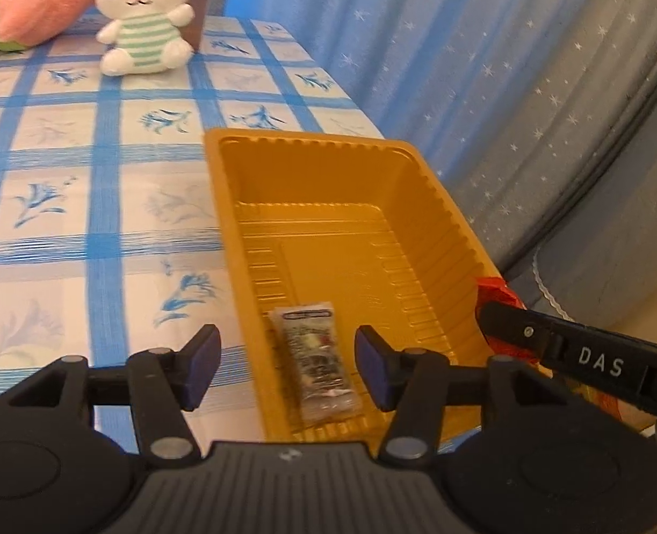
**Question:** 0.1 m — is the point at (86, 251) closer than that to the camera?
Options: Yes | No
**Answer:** No

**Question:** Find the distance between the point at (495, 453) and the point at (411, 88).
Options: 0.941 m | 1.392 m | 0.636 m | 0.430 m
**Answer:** 0.941 m

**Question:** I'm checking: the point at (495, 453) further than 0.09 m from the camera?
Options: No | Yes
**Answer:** No

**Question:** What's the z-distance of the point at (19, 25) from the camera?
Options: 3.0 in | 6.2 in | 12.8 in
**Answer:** 12.8 in

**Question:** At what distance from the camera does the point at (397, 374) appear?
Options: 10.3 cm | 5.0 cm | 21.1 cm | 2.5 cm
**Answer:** 10.3 cm

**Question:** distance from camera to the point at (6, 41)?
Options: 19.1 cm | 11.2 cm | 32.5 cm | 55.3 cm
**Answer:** 32.5 cm

